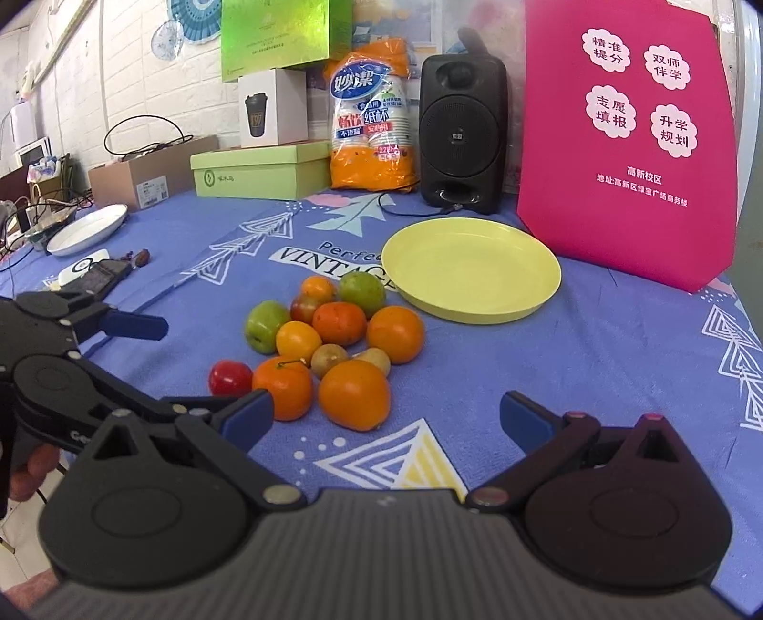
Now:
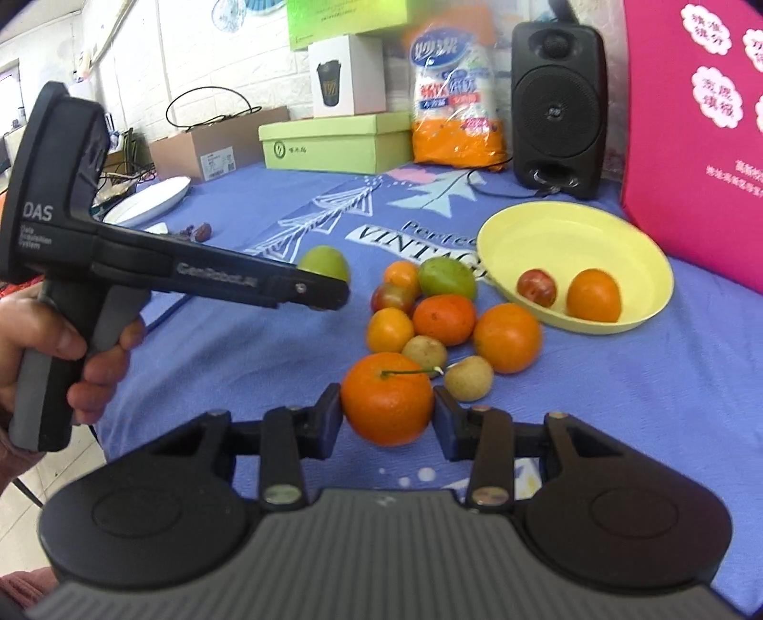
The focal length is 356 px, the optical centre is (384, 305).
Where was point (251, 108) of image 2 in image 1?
[183, 136]
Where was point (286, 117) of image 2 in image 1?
[216, 146]
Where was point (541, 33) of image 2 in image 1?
[447, 65]
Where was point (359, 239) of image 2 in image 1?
[280, 259]
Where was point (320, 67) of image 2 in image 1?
[248, 99]
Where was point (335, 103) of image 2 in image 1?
[261, 133]
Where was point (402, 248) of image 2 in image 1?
[317, 266]
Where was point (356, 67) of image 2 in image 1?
[281, 99]
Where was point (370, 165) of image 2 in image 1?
[291, 192]
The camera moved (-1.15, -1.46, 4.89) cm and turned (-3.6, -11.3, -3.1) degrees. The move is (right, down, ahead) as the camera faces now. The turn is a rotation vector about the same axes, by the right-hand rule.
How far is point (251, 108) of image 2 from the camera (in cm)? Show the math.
Match in image 1: (183, 136)
Lens distortion: too large to triangulate
Estimated depth ≈ 79.4 cm
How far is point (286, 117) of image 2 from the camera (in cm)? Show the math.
Match in image 1: (216, 146)
Lens distortion: too large to triangulate
Estimated depth ≈ 73.8 cm
